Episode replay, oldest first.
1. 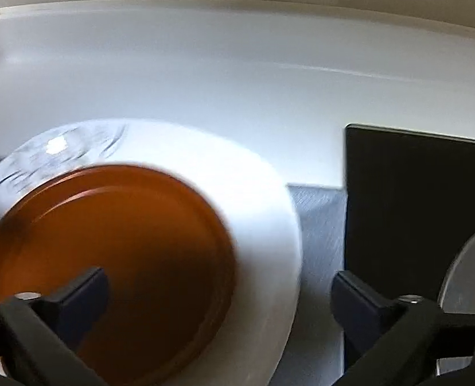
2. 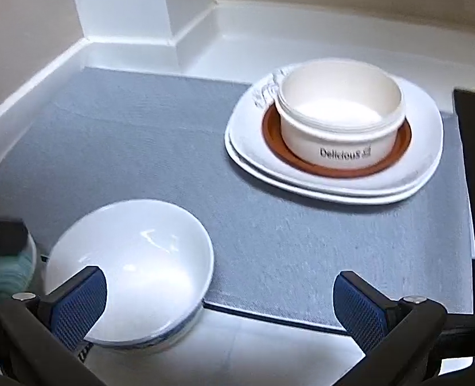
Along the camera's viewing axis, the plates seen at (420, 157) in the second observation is 14.2 inches out.
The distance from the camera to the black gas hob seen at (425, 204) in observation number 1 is 10.3 inches.
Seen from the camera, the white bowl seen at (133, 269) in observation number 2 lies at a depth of 12.3 inches.
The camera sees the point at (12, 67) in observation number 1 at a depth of 15.7 inches.
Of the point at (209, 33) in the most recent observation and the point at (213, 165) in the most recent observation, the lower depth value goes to the point at (213, 165) in the most recent observation.
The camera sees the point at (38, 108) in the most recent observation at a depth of 19.8 inches.
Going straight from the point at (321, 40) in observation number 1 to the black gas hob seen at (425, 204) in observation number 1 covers 6.5 inches.
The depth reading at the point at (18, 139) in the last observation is 18.8 inches.
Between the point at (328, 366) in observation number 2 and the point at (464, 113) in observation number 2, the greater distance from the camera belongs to the point at (464, 113) in observation number 2.
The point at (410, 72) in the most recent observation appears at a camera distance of 21.0 inches.
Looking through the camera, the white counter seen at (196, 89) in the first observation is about 13.8 inches away.
